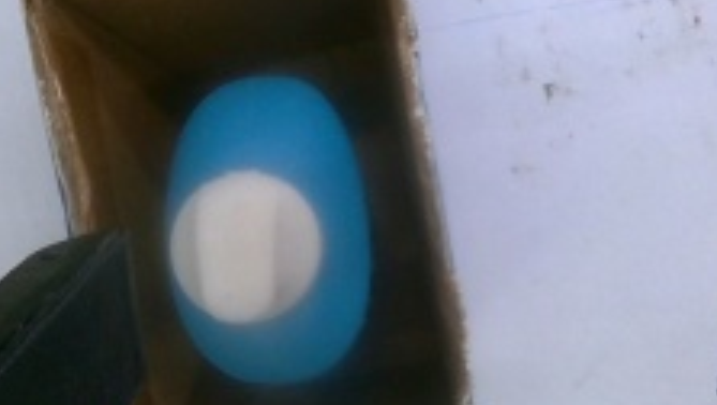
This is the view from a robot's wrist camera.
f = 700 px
From the camera's point of view, is point column 673, row 393 or the blue white-capped bottle seen at column 265, row 229 farther away?
point column 673, row 393
Which object has the greater depth, point column 249, row 101 or point column 708, row 236?
point column 708, row 236
How far is point column 290, row 278 from where the picture was taken (cm)? Just the number.
14.6
What's the spatial distance between the blue white-capped bottle seen at column 265, row 229 and point column 708, row 236 (cm)? Just the number.
27.0
